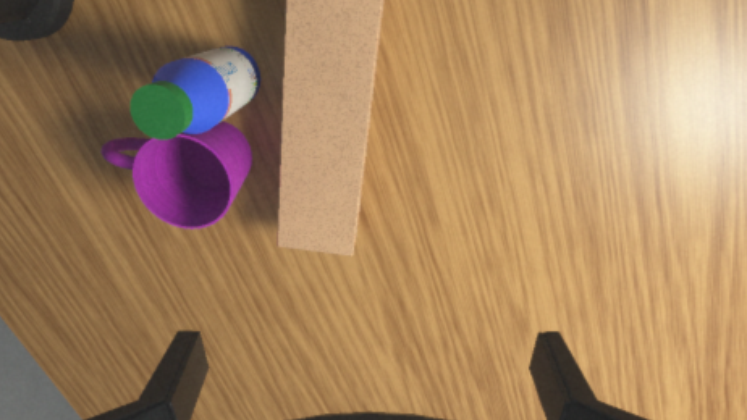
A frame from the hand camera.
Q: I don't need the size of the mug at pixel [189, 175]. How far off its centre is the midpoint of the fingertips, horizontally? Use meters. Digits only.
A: 0.152
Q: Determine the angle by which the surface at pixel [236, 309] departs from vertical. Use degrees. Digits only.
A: 90
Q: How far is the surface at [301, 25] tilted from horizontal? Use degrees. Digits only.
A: 0
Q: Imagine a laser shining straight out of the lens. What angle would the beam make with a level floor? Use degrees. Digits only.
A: 67
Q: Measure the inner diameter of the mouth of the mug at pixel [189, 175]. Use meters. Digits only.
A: 0.069
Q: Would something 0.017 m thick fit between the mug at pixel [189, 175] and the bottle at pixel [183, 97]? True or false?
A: False
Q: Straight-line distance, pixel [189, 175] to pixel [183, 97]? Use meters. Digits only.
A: 0.163
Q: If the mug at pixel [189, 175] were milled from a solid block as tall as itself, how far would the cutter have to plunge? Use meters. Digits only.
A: 0.068
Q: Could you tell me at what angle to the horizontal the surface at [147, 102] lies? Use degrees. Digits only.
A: 0
